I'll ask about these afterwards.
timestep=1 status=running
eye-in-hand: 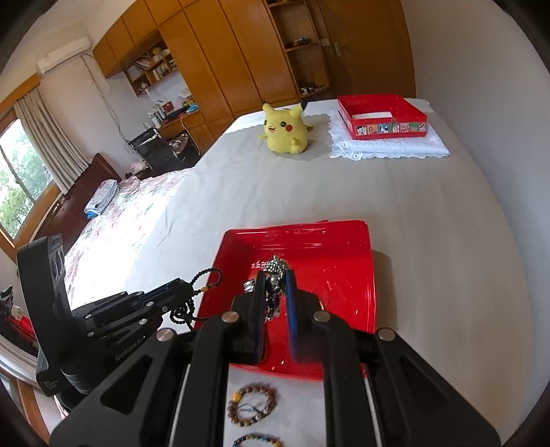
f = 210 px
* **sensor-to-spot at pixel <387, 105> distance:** 23.4 in.
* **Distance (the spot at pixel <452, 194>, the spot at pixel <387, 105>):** 17.4 in.
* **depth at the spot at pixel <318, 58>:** 62.1 in.
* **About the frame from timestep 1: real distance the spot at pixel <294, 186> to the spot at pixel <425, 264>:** 13.6 in.
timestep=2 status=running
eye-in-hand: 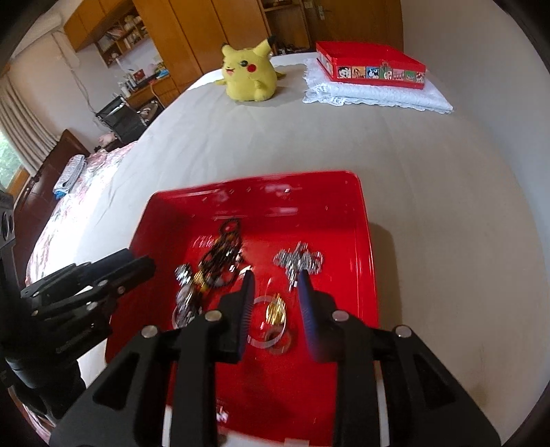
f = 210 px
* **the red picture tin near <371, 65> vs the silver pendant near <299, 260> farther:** The red picture tin.
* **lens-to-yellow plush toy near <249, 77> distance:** 14.6 in.
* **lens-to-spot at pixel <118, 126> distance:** 64.5 in.
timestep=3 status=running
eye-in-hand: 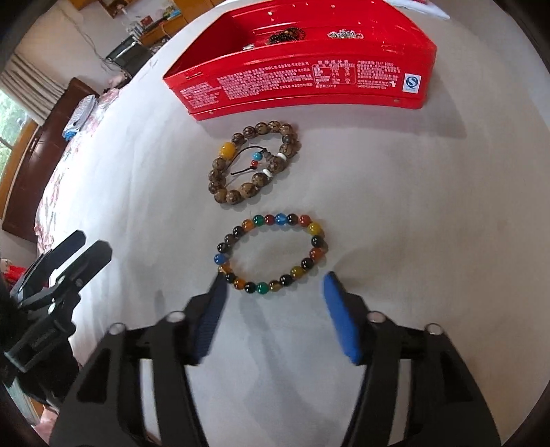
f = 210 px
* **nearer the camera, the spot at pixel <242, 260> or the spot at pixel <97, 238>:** The spot at pixel <242, 260>.
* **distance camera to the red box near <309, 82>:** 5.7 in.
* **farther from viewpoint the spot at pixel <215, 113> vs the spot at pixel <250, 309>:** The spot at pixel <215, 113>.
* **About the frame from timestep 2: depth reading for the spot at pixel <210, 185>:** 8.7 in.
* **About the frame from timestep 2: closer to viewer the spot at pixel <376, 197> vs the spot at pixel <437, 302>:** The spot at pixel <437, 302>.
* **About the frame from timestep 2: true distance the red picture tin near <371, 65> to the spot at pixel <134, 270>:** 20.8 in.
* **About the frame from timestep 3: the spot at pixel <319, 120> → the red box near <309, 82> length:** 1.4 in.
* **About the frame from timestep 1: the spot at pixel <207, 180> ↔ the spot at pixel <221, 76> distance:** 66.8 in.
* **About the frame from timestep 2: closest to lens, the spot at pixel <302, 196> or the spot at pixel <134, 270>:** The spot at pixel <134, 270>.
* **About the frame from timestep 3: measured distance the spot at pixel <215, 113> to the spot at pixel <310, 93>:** 3.9 in.
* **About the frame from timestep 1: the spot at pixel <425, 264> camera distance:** 11.2 in.
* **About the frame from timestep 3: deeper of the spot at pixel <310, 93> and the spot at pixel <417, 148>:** The spot at pixel <310, 93>.
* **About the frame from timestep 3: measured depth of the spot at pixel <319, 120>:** 6.4 in.
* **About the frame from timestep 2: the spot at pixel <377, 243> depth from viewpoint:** 8.2 in.
